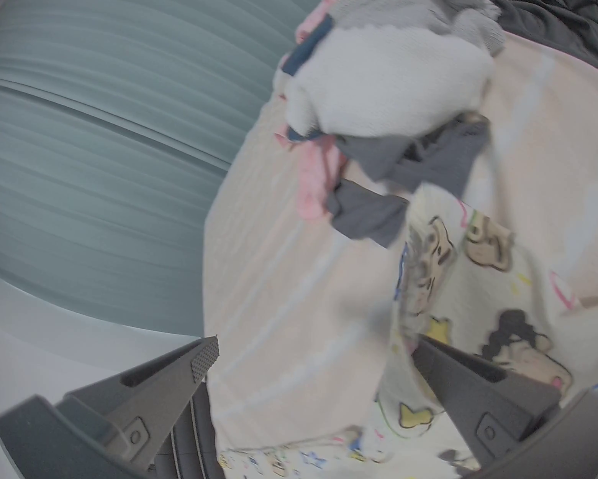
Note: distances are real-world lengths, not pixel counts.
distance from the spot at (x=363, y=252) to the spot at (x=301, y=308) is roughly 10 cm
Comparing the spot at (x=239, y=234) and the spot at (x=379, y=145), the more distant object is the spot at (x=239, y=234).
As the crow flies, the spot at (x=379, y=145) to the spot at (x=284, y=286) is 19 cm.
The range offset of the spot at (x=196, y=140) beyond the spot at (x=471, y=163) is 83 cm.
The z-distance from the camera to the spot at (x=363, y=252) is 17 cm.
